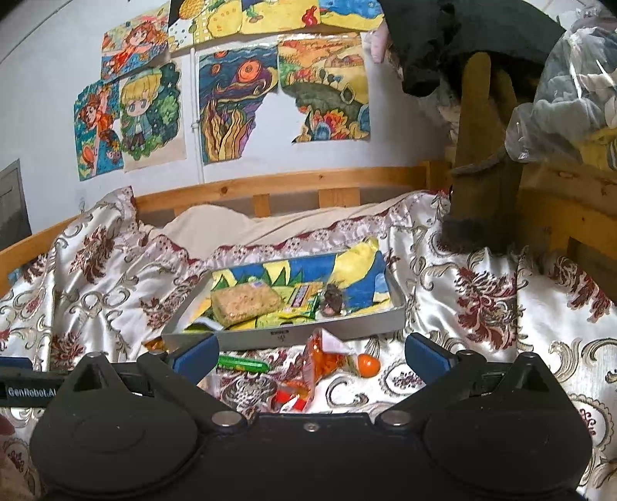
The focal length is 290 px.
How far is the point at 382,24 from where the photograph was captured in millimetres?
503

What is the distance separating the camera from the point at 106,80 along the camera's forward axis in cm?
68.9

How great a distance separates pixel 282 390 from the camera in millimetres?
324

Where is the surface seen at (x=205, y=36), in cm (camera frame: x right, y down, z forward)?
(-34.1, -73.6, 65.7)

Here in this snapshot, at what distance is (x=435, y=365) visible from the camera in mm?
94

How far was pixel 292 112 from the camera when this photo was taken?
2.573ft

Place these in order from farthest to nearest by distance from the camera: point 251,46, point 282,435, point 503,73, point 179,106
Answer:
point 179,106, point 251,46, point 503,73, point 282,435

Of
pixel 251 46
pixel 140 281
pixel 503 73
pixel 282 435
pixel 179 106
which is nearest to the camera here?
pixel 282 435

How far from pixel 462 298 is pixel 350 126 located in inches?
25.21

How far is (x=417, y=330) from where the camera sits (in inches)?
15.74

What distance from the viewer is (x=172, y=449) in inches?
1.63

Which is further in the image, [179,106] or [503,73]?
[179,106]

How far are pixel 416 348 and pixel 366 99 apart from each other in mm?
859

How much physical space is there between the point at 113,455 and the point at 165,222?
3.060ft

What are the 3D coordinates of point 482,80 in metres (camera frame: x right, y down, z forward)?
(0.285, -0.312, 0.345)

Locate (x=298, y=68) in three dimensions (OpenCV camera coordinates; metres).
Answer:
(-0.043, -0.602, 0.729)

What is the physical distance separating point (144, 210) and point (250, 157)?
391 mm

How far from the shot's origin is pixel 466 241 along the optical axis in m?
0.46

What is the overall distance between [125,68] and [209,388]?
1072 mm

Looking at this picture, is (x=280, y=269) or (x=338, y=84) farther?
(x=338, y=84)

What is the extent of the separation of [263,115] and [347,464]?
2.972 feet

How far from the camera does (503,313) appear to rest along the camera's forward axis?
0.33 meters

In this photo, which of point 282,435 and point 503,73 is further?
point 503,73
